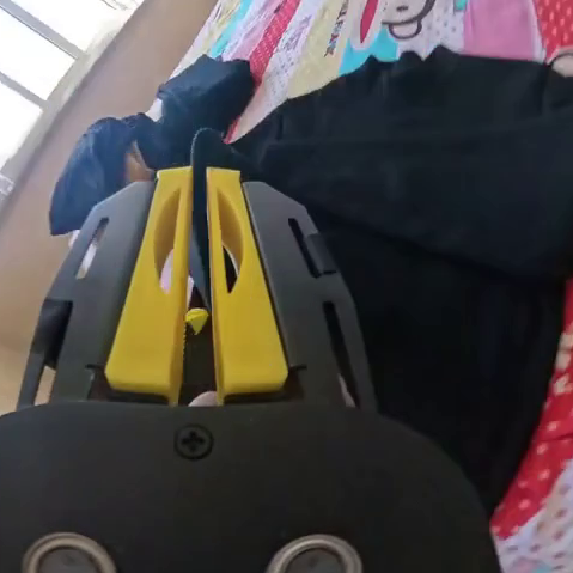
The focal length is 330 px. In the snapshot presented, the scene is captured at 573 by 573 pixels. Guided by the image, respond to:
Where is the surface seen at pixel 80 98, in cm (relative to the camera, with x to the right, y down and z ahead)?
(-98.3, -87.8, 122.6)

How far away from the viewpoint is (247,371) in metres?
0.069

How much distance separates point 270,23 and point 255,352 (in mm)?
986

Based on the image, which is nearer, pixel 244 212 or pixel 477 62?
pixel 244 212

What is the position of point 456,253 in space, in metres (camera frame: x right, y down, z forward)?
(0.159, -0.022, 0.303)

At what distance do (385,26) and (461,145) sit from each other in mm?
319

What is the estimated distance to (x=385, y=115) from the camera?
0.399 m

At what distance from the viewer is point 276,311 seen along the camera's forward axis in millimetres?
78

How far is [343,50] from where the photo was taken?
20.11 inches

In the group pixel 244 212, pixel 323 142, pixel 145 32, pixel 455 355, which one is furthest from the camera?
pixel 145 32

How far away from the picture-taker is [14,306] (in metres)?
1.331

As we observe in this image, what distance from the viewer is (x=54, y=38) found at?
1.119m

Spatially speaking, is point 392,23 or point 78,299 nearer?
point 78,299

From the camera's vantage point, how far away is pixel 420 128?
363 mm

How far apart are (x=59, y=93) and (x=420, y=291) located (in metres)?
1.808

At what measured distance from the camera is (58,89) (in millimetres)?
1235

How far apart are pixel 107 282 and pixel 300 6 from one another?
0.916 m

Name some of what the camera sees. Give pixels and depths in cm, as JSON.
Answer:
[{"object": "dark blue garment", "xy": [146, 144], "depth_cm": 67.6}]
